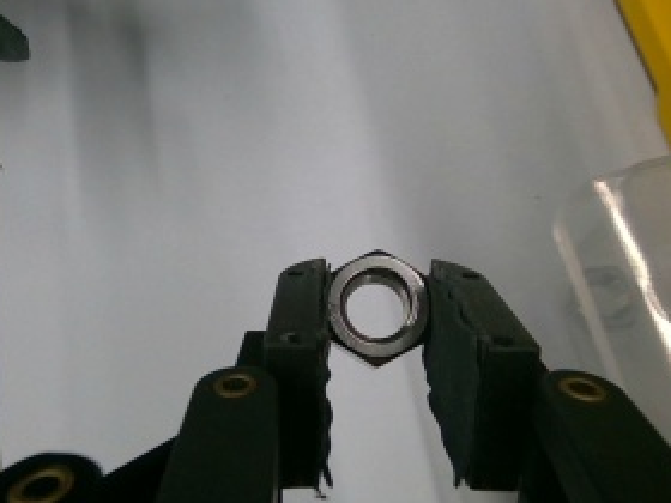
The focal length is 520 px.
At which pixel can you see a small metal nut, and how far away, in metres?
(375, 307), 0.217 metres

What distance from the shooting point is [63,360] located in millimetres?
226

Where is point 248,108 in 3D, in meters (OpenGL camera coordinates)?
(-0.043, 0.070, -0.256)

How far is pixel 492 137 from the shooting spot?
0.235m

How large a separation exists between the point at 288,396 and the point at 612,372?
0.253 feet

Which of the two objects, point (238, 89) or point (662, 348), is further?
point (238, 89)

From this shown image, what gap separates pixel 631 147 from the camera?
0.743 feet

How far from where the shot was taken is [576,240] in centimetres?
11.9

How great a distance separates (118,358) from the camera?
0.734 ft

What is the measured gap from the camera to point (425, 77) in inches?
9.81

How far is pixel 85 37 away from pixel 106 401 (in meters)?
0.195

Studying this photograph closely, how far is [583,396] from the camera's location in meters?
0.069

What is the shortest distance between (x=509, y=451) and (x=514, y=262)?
0.152 m

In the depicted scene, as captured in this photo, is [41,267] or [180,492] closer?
[180,492]

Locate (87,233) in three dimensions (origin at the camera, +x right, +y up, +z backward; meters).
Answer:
(-0.118, 0.009, -0.245)

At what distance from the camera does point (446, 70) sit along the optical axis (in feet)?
0.817

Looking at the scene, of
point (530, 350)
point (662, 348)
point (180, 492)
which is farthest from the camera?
point (662, 348)

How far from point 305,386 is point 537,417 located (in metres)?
0.032
